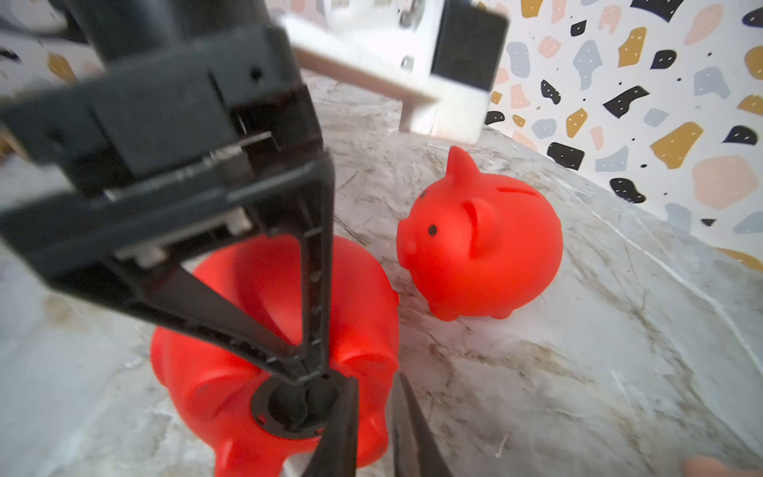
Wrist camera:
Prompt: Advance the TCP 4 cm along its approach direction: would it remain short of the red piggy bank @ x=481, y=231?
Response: yes

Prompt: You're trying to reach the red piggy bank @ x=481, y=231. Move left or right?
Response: Right, that's it.

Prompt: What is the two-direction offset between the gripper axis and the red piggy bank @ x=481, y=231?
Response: You'd move 5.8 cm right and 2.3 cm up.

